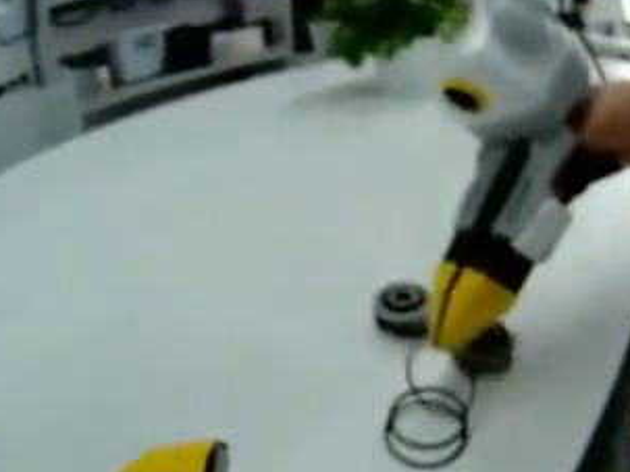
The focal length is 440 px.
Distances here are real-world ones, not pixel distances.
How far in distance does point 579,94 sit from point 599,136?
0.031m

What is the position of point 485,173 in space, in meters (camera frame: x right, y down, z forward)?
(0.102, -0.039, 0.253)

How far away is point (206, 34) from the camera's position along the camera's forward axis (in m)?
2.274

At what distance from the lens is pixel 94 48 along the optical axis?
85.97 inches

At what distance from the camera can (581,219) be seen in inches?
15.24

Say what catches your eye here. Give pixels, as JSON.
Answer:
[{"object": "rings", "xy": [427, 425]}]

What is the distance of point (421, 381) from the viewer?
252 millimetres

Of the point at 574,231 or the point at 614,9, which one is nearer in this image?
the point at 574,231

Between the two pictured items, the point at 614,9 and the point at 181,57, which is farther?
the point at 614,9

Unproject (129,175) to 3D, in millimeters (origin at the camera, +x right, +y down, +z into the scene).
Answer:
(-303, -94, 668)

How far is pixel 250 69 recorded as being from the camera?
278.3 cm

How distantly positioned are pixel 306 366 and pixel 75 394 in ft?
0.577

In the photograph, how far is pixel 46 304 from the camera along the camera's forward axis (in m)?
0.381

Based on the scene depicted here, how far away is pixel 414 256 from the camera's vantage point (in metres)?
0.369

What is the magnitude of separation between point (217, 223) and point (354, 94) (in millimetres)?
604

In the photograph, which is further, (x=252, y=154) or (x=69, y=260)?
(x=252, y=154)

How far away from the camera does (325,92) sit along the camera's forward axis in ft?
3.328

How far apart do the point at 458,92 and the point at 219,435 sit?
0.235 metres
